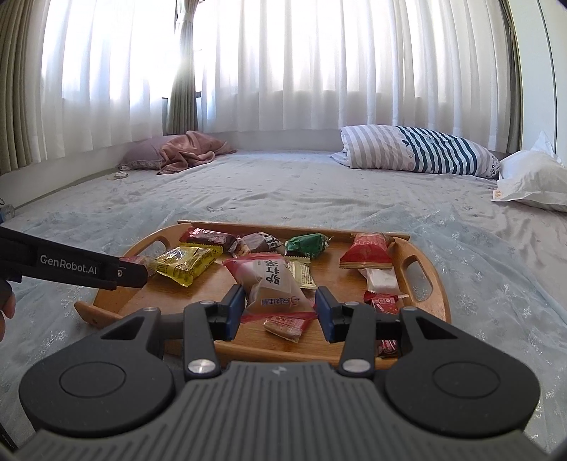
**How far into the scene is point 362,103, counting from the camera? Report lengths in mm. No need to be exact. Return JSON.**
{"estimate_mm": 1479}

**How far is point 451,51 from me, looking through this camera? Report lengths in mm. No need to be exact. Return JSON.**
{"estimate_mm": 1169}

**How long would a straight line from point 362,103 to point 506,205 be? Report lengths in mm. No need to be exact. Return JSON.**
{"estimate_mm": 1117}

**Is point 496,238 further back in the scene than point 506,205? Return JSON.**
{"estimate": false}

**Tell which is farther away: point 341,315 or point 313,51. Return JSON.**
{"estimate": "point 313,51"}

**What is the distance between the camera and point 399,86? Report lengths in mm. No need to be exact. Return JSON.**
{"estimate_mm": 1357}

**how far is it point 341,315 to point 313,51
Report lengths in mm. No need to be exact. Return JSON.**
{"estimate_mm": 1754}

